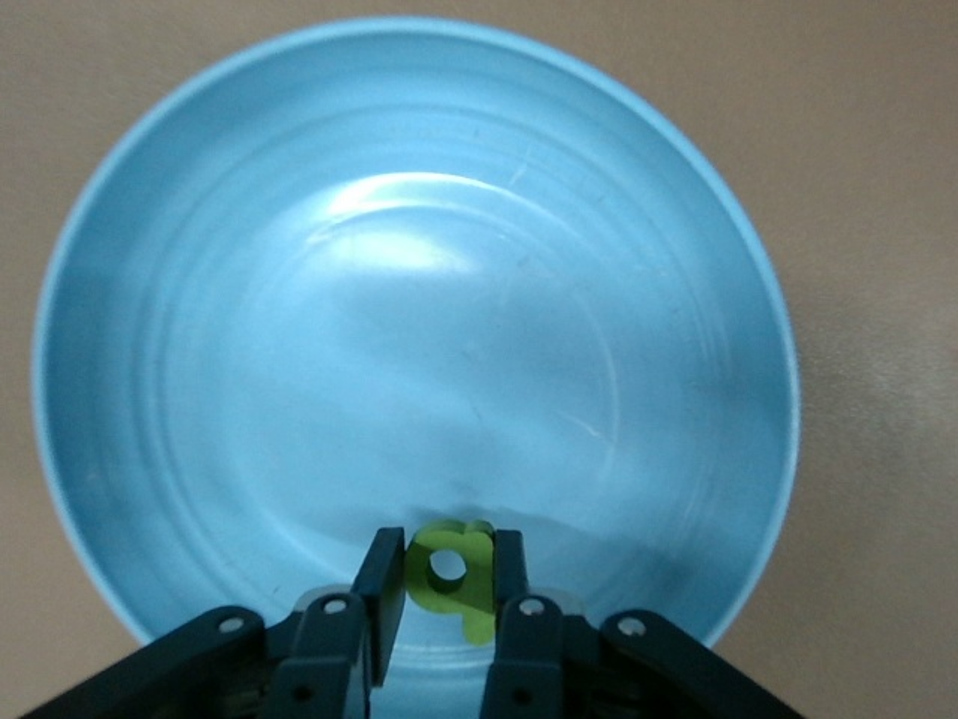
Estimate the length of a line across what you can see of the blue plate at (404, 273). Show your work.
Physical size ≈ 18.7 cm
Edges: (38, 327), (789, 331)
Size in pixels = √((789 - 38)² + (331 - 327)²) = 751 px
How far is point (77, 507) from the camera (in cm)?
15.9
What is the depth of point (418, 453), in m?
0.169
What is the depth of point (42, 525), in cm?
18.9
